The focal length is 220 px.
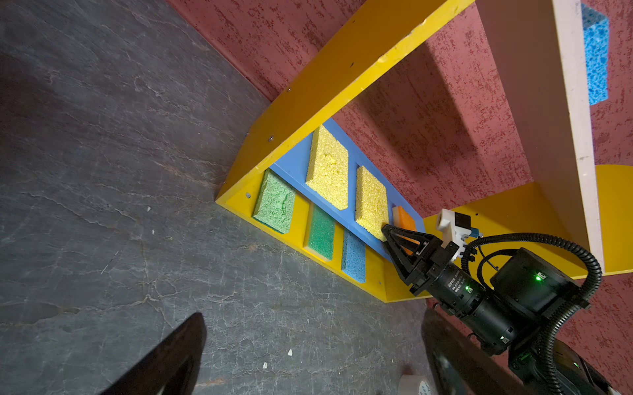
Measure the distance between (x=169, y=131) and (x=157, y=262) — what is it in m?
0.187

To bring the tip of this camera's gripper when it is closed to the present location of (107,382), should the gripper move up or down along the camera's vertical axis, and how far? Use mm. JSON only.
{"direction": "down", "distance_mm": 116}

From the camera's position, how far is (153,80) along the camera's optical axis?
357 millimetres

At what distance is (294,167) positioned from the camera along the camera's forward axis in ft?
0.998

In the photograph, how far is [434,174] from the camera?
706mm

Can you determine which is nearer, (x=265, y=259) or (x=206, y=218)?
(x=206, y=218)

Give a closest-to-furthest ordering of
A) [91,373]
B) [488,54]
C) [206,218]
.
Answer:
[91,373] → [206,218] → [488,54]

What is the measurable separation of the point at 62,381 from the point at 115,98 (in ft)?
1.003

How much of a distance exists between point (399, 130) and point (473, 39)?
0.738 ft

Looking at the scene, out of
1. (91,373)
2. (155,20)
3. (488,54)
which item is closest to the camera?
(91,373)

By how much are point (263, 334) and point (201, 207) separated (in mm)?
204

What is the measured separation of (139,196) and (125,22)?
28.4 centimetres

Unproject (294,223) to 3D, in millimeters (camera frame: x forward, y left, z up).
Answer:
(452, 40, -53)

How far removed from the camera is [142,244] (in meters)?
0.271

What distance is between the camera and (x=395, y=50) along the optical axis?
0.173 meters

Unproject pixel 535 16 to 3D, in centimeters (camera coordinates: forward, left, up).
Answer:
(16.9, -16.8, 12.8)

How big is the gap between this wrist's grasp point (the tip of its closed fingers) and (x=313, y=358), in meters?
0.362

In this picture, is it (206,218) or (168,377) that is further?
(206,218)

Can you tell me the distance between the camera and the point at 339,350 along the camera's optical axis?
43.4 cm

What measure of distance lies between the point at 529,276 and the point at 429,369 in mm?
557

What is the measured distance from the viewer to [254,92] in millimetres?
529

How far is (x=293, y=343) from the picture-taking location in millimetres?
369

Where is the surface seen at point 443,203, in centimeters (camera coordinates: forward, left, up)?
(80.4, -46.9, -2.6)

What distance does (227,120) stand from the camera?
0.438m

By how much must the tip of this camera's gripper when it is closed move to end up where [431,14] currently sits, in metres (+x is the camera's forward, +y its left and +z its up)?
(0.060, -0.082, 0.169)

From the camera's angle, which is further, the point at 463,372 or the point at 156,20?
the point at 156,20

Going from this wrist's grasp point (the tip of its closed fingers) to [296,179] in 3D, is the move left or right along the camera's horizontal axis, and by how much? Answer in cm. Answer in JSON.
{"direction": "left", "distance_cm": 2.3}
